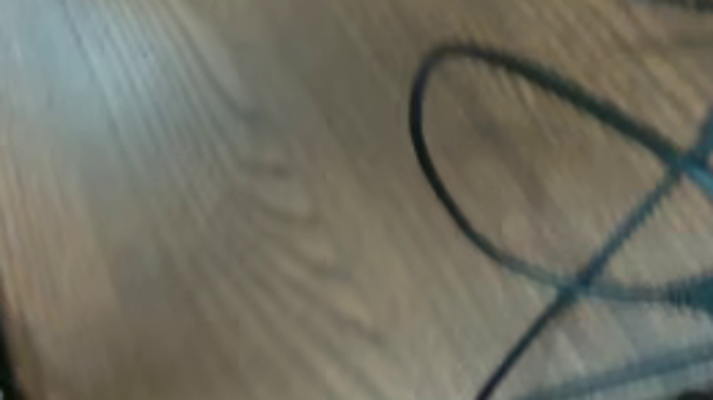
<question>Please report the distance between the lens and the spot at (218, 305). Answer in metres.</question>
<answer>0.428 metres</answer>
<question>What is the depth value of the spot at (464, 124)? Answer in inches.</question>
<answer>14.9 inches</answer>
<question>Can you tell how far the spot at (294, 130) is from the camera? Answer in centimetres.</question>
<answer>42.9 centimetres</answer>
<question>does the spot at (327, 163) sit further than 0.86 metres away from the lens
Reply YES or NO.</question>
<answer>NO</answer>
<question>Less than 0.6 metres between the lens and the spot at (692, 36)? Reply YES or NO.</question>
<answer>YES</answer>
